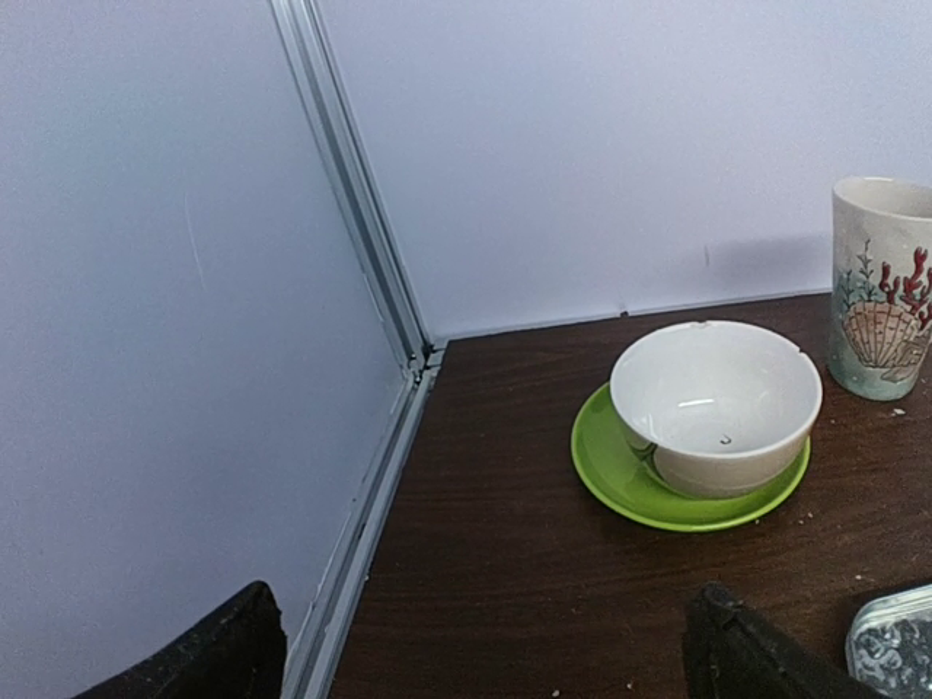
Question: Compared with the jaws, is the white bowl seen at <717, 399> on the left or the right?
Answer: Right.

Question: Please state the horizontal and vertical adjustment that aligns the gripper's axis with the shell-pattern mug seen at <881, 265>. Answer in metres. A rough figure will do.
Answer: Right by 0.24 metres; up by 0.05 metres.

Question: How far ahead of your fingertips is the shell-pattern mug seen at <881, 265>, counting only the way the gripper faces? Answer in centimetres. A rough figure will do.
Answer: 16 centimetres.

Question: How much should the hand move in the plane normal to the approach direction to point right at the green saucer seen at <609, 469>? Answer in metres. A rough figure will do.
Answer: Right by 0.08 metres; down by 0.09 metres.

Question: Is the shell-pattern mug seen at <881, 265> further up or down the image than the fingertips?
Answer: Up.

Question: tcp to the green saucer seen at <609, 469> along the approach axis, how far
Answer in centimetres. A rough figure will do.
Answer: 17 centimetres.

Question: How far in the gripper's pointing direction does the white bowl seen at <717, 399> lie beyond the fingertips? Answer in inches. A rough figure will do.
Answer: 7 inches.

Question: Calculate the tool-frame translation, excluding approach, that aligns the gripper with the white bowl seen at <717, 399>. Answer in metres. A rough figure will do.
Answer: Right by 0.15 metres; down by 0.05 metres.

